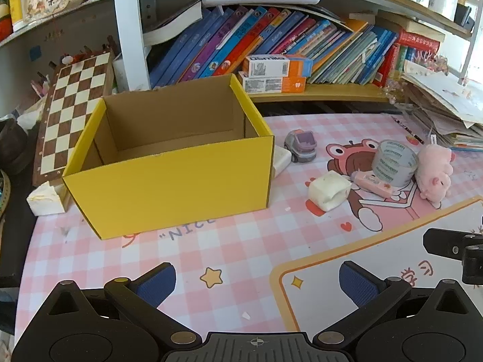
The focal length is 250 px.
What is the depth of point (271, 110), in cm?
62.8
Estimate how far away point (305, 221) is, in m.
0.339
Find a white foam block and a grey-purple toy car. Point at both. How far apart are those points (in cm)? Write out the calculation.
White foam block: pixel (329, 190), depth ~ 33.7 cm
Grey-purple toy car: pixel (301, 145), depth ~ 39.7 cm
Gap in the image plane ~ 8.0 cm
Depth gap = 39.7 - 33.7 = 6.0 cm
Straight-line distance = sqrt(gap in the image plane**2 + depth gap**2) = sqrt(8.0**2 + 6.0**2) = 10.0 cm
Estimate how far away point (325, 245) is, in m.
0.315
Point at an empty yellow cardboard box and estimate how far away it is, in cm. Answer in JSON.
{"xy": [176, 179], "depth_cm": 26.8}
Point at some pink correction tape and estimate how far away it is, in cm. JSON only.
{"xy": [373, 182], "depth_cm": 37.6}
